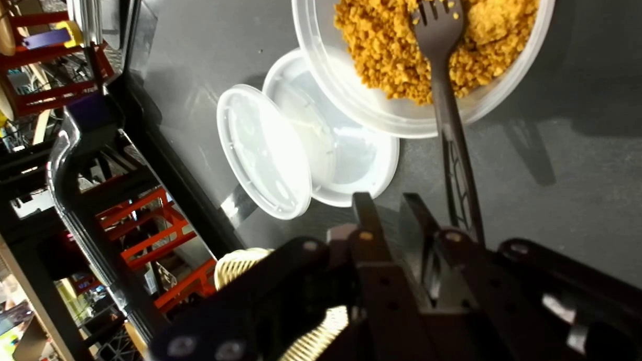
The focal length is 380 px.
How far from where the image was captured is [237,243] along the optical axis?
0.46 meters

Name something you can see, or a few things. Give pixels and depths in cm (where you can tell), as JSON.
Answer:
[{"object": "dark fork", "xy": [442, 47], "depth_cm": 18.2}, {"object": "round clear tub", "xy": [345, 102]}]

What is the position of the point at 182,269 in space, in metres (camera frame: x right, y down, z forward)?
(-1.088, 0.701, 3.017)

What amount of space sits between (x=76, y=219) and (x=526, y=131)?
1.627ft

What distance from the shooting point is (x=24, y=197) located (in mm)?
1981

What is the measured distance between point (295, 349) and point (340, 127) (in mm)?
256

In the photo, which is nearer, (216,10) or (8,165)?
(216,10)

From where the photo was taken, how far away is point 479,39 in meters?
0.18

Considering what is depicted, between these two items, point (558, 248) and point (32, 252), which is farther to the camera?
point (32, 252)

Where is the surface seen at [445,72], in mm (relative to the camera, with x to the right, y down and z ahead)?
(58, -50, 179)

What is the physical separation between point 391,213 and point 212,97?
19.9cm

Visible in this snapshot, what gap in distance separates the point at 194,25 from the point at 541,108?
0.27 meters

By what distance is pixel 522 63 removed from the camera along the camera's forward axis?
0.487 feet

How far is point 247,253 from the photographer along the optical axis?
32.6cm

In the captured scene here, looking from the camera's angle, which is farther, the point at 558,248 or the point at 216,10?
the point at 216,10

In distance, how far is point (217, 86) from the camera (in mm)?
344

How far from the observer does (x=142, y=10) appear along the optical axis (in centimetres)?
36.5

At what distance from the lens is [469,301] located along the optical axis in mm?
97
